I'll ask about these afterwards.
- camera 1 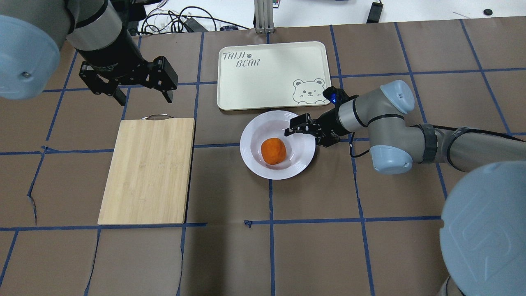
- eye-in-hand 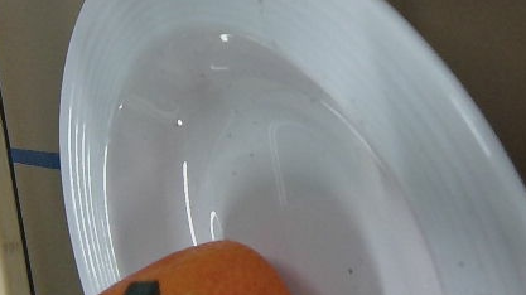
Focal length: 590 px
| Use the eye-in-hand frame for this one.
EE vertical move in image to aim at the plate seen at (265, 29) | up |
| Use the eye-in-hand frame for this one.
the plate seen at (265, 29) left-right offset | 2 cm to the left |
